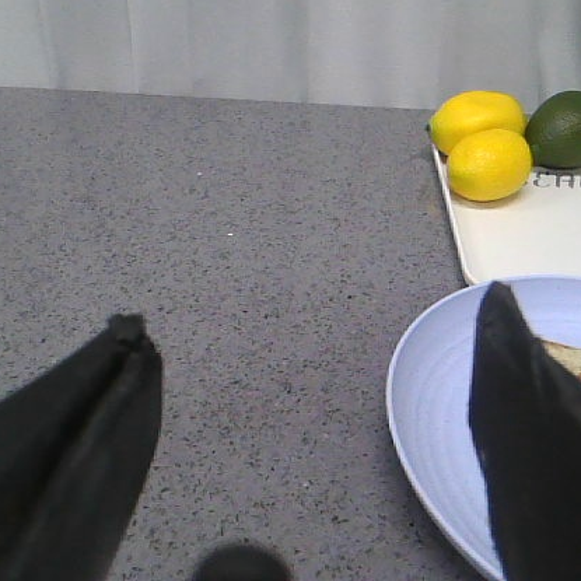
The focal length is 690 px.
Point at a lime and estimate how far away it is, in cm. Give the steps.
Location: (570, 129)
Edges: (570, 91), (570, 167)
Size in the image = 167 − 91 = 76 px
Actual size ≈ 6.5 cm
Distance = focal length × actual size / size in the image = 690 × 6.5 / 76 = 59.0 cm
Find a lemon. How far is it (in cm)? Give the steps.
Location: (489, 164)
Edges: (447, 165), (531, 165)
Size in the image = 531 − 447 = 84 px
Actual size ≈ 6.5 cm
Distance = focal length × actual size / size in the image = 690 × 6.5 / 84 = 53.4 cm
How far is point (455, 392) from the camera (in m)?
0.37
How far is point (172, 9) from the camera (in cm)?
68.5
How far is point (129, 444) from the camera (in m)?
0.10
